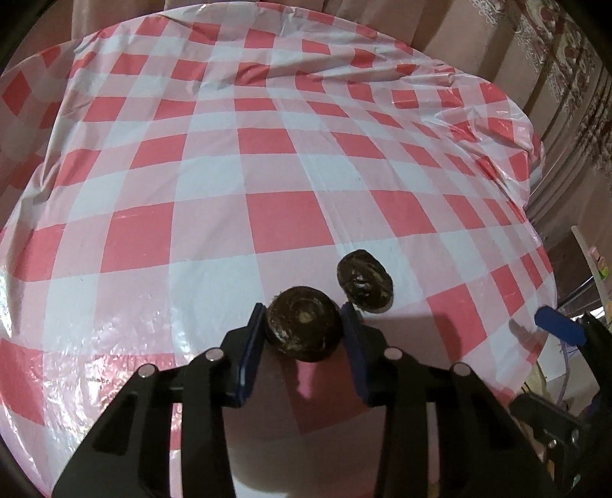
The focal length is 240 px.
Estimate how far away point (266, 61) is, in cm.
31.2
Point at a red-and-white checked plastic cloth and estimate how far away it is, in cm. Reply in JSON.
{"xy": [194, 163], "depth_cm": 18.5}
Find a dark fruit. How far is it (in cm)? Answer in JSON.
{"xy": [305, 325], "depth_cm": 10.2}
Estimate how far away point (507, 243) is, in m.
0.23
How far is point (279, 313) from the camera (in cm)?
10.5
